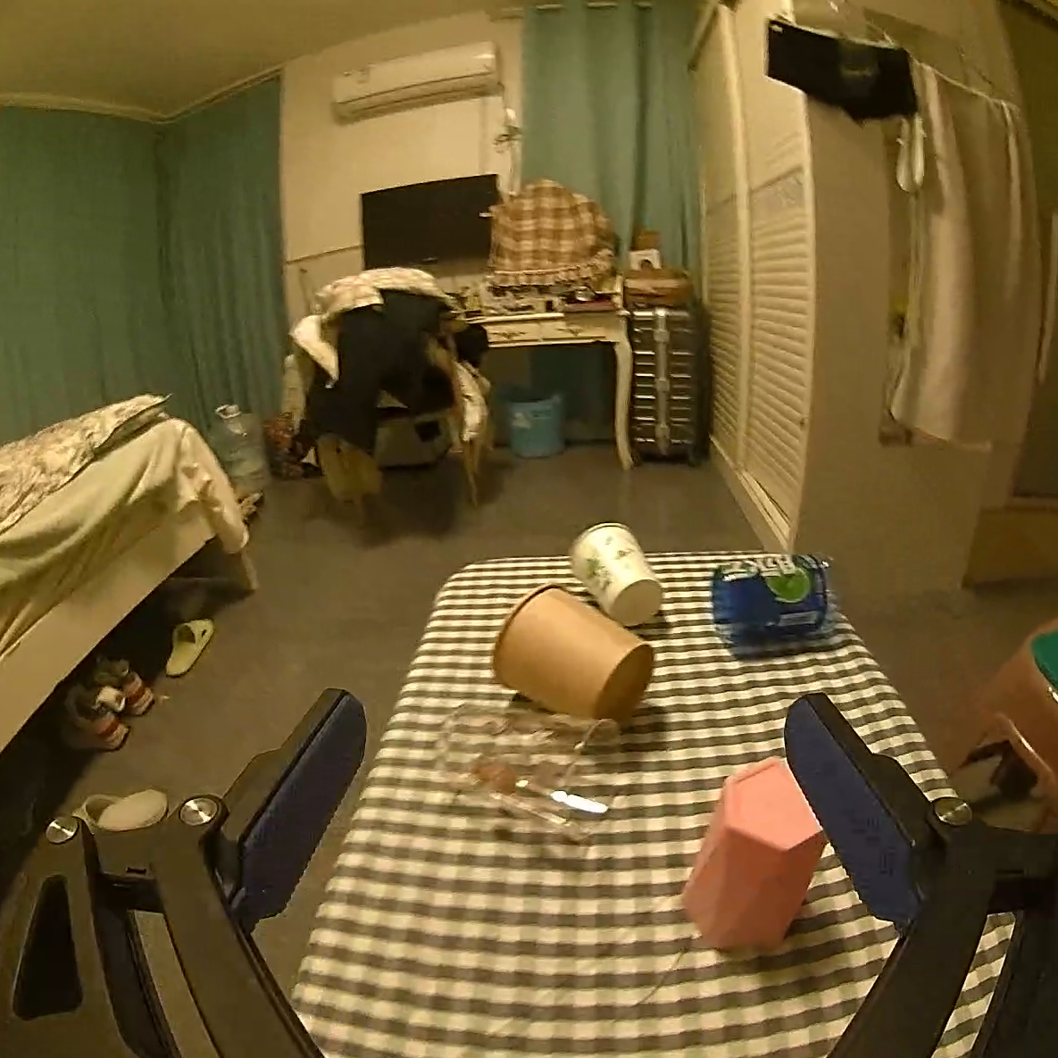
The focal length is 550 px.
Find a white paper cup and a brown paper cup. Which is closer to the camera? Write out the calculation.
White paper cup: pixel (606, 559), depth ≈ 50.4 cm
Brown paper cup: pixel (572, 660), depth ≈ 35.7 cm
Depths: 35.7 < 50.4
Closer to the camera: brown paper cup
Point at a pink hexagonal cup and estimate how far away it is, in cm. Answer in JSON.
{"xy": [761, 849], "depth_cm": 19.1}
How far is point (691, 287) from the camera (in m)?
2.263
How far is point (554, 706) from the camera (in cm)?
36.5
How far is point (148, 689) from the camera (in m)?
1.080
